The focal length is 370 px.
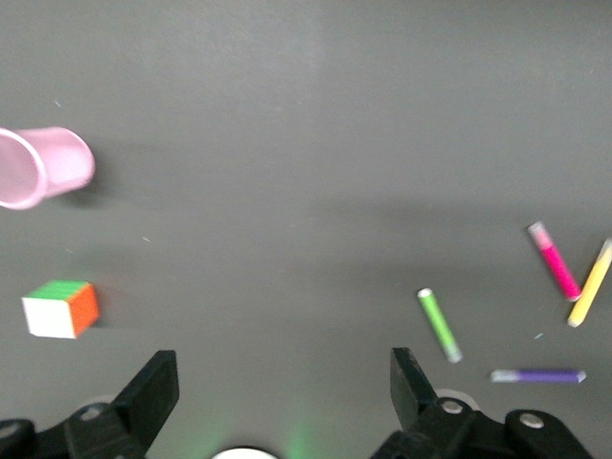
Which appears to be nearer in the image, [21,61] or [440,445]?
[440,445]

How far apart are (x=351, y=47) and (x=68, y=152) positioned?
37.7 centimetres

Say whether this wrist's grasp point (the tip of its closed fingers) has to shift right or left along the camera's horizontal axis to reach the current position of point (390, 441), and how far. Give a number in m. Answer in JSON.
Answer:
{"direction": "right", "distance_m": 0.029}

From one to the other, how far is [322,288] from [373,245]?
0.099 metres

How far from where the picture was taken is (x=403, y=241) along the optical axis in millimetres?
518

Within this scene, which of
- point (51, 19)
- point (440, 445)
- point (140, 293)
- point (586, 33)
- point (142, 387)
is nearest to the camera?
point (440, 445)

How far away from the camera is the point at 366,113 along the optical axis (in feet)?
1.530

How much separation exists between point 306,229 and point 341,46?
9.29 inches

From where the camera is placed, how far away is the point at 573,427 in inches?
23.79

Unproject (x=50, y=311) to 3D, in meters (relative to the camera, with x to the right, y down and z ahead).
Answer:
(-0.365, 0.110, 0.518)

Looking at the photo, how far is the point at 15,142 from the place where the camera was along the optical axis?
446 mm

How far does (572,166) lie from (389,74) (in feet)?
0.869

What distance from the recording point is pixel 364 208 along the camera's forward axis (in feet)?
1.661

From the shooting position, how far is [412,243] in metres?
0.518

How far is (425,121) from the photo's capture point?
46.6 cm

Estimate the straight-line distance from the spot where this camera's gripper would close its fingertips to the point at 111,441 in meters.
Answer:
0.086

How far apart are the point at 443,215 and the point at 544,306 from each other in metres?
0.212

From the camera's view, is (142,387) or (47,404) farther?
(47,404)

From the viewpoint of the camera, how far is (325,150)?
484mm

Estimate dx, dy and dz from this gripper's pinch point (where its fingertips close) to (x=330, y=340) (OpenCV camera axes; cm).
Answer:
(4.4, 10.5, 41.3)

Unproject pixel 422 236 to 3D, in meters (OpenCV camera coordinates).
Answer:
(0.157, 0.004, 0.514)

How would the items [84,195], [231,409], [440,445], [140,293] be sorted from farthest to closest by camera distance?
1. [231,409]
2. [140,293]
3. [84,195]
4. [440,445]

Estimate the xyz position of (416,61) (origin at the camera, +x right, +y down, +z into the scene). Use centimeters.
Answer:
(13.0, -20.7, 44.4)

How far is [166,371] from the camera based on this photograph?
0.141m

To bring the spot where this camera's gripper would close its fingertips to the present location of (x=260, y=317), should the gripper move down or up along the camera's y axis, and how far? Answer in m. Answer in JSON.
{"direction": "down", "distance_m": 0.068}

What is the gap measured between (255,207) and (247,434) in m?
0.415

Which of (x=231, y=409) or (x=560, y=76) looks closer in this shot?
(x=560, y=76)
